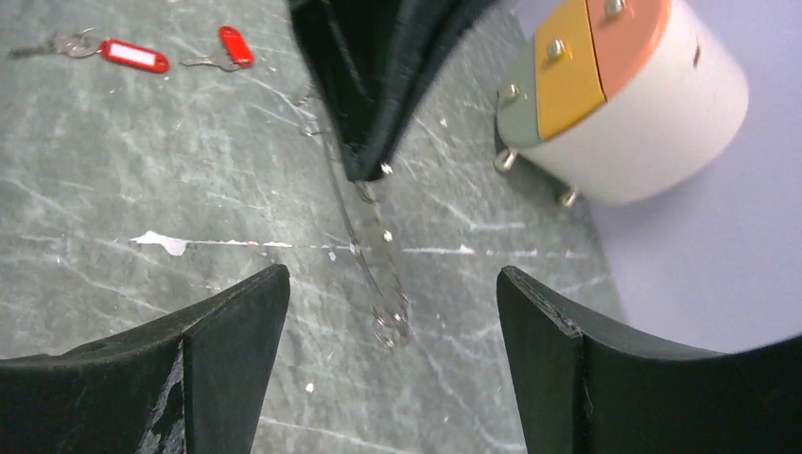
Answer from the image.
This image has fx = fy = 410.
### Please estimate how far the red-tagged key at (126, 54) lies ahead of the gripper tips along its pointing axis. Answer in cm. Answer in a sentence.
The along-axis distance from the fingertips to the red-tagged key at (126, 54) works out to 24.1 cm.

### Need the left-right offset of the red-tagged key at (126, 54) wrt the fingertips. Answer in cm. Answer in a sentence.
The arm's lateral step to align the jaws with the red-tagged key at (126, 54) is 22.9 cm left.

